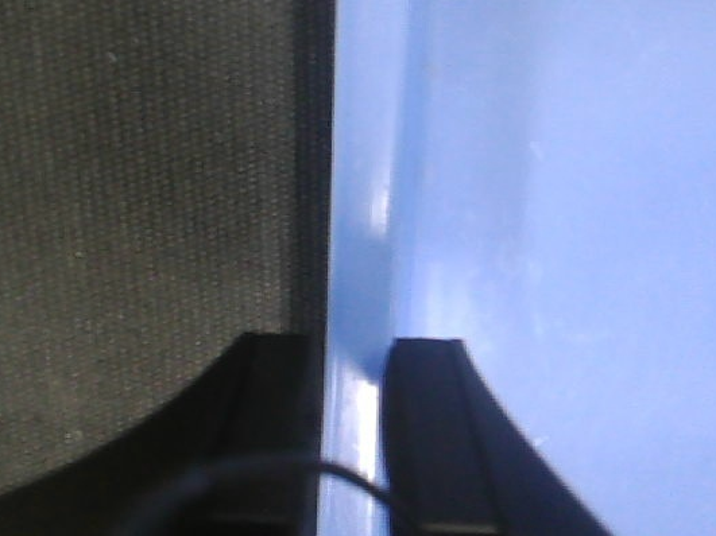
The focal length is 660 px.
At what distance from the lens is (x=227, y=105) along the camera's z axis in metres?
0.16

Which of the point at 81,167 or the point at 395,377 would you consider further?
the point at 81,167

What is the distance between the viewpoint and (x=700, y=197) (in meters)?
0.16

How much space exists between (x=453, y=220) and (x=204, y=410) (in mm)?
100

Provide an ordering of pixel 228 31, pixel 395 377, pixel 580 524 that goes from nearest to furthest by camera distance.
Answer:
pixel 580 524
pixel 395 377
pixel 228 31

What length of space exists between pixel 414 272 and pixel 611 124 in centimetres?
5.9

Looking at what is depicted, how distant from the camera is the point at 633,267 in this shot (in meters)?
0.17

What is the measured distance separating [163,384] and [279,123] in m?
0.07

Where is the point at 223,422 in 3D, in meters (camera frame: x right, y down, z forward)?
(-0.017, 0.019, 0.084)

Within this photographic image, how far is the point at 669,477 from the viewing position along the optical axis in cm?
19.0

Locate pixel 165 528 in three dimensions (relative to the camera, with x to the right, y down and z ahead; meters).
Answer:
(-0.020, 0.026, 0.069)

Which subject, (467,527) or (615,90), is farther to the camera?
(615,90)

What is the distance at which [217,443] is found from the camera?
3.14 inches

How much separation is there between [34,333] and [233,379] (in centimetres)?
9.5

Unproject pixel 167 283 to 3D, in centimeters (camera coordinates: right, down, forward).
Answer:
(-4.8, 0.4, 16.7)

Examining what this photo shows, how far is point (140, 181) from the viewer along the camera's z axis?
0.16m

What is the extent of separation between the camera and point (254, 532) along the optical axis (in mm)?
74

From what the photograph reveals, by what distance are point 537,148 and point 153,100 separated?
9.3 centimetres

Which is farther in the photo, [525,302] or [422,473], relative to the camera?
[525,302]

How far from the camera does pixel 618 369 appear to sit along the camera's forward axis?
0.18 m

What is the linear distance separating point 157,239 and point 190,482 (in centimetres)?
10.1

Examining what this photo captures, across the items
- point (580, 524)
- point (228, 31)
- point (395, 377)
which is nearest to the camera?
point (580, 524)

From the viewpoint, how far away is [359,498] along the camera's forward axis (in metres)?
0.17
